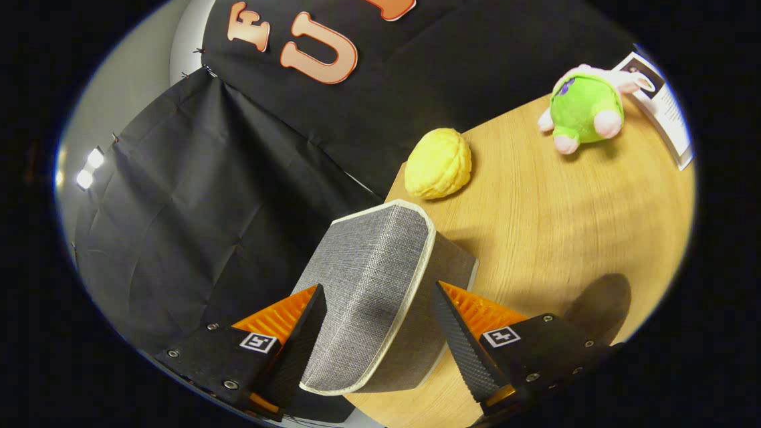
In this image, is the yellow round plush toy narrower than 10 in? yes
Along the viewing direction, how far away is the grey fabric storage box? roughly 7.7 in
